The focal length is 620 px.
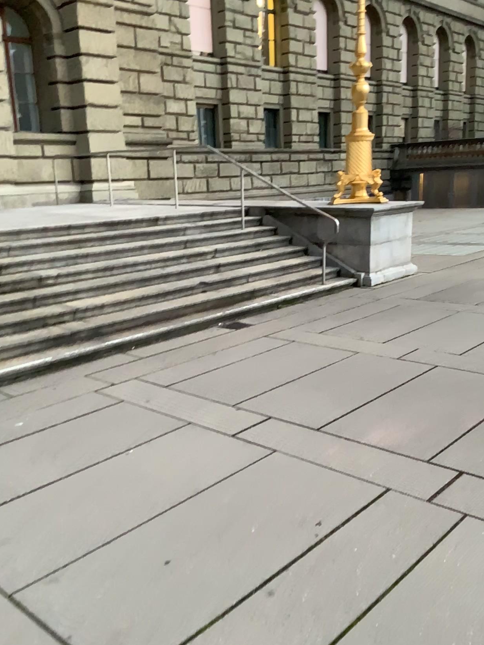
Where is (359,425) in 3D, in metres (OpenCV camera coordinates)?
(0.76, 0.67, 4.02)

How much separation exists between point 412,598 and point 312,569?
41 cm

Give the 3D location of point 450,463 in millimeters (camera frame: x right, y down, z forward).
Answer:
(1149, 780, 3440)

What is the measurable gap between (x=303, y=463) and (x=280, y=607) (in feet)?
4.04

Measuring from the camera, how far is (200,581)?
8.21ft

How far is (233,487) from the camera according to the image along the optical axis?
3272 mm

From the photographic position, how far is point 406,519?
9.47ft

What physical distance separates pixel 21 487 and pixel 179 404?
1.42m

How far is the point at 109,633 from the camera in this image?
2229mm

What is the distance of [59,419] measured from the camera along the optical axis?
4332mm

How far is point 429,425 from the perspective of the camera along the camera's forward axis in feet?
13.0

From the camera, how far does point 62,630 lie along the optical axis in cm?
225

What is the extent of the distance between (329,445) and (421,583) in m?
1.35

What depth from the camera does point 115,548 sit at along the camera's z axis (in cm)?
275

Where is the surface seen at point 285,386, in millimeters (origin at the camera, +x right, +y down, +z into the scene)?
(338, 501, 4809)

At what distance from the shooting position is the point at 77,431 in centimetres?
412
